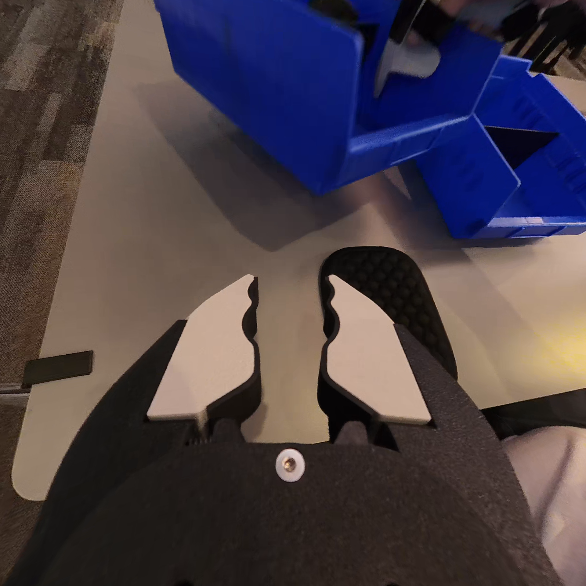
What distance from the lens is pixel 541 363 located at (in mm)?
293

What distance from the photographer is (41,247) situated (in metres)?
0.959

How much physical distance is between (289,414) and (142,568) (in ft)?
0.641

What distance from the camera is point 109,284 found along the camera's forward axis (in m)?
0.237

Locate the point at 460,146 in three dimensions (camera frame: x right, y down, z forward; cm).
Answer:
(21.7, -19.0, 31.9)

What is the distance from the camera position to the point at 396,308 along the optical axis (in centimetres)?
26.5

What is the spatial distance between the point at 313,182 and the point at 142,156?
0.780 ft

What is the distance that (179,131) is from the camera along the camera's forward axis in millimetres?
336

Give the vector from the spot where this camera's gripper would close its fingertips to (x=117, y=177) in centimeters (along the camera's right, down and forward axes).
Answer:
(-20.4, -12.7, 14.3)

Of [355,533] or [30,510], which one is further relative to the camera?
[30,510]

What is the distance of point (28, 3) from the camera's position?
1.574 metres

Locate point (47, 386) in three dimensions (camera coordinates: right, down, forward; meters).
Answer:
(-0.196, 0.075, 0.196)

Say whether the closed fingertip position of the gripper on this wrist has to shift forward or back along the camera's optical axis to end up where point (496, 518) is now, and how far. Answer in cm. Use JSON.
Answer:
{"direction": "back", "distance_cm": 9.8}

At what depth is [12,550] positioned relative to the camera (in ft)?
2.113

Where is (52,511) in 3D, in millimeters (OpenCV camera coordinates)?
(-45, 41, 46)

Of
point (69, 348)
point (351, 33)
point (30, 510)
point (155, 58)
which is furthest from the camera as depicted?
point (30, 510)

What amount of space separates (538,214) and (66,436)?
655 mm

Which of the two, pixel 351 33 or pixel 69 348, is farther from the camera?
pixel 69 348

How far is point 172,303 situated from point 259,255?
0.343 ft

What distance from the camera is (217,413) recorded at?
0.210 ft

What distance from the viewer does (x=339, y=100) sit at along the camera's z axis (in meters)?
0.156

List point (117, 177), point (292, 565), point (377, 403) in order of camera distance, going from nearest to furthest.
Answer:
point (292, 565) → point (377, 403) → point (117, 177)

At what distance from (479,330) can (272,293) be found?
0.253 metres

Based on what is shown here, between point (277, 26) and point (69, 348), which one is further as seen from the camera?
point (69, 348)

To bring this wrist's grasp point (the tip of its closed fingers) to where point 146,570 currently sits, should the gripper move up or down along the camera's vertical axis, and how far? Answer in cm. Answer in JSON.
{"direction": "down", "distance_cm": 5.0}

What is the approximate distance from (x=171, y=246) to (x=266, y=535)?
0.273 meters

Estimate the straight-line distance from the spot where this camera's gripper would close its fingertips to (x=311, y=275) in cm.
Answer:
14.1
